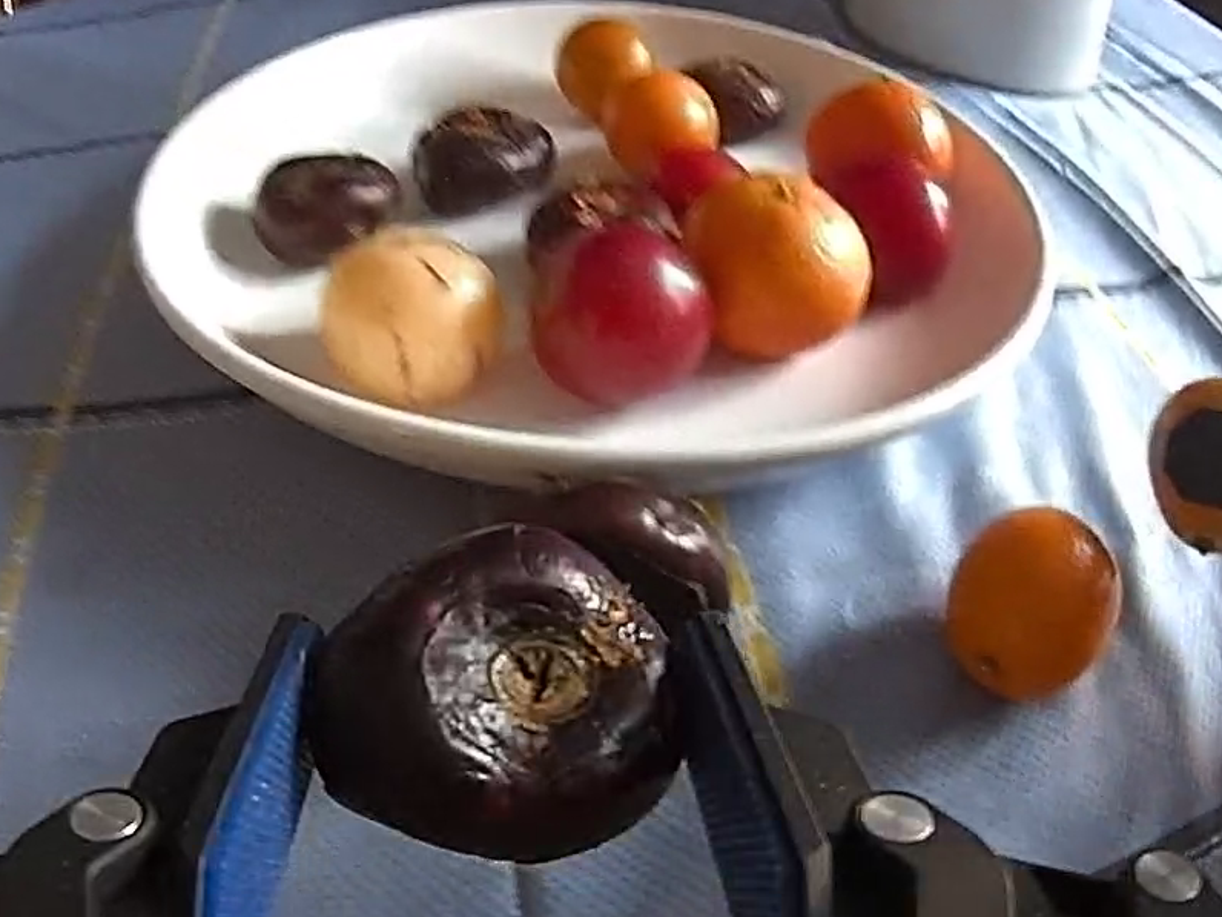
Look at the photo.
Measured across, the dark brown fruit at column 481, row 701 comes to four centimetres.
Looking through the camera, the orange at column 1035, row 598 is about fifteen centimetres away.
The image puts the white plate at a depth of thirty-two centimetres.
